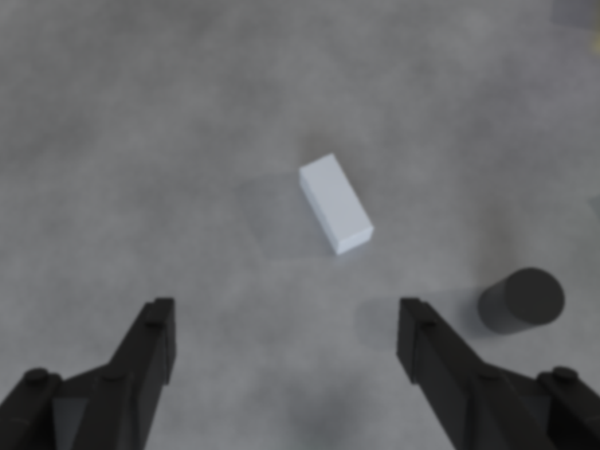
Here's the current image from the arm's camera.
Operator: Move the end effector until it points at the surface at [412, 42] — how far in each direction, sideways and vertical?
A) right: 12cm, then up: 10cm B) right: 12cm, then down: 10cm C) left: 12cm, then up: 10cm D) left: 12cm, then down: 10cm
Robot: A)
Operator: Move the end effector until it points at the surface at [306, 78] — how far in each direction, sideways and vertical?
A) right: 4cm, then down: 7cm B) left: 4cm, then down: 7cm C) right: 4cm, then up: 7cm D) left: 4cm, then up: 7cm
Robot: C)
Operator: sideways move needed to align with the box at [334, 203]?
A) right: 5cm B) left: 5cm
Robot: A)
Operator: Tell me whether the jaws would still fall short of the box at [334, 203] once pushed 52cm along their axis.
A) No B) Yes
Robot: A)
Operator: How far forward until the jaws are level with the surface at [306, 78]?
A) 61cm B) 33cm
Robot: B)
Operator: Approach-axis distance from fingertips to the cylinder, please.
A) 8cm B) 17cm
Robot: B)
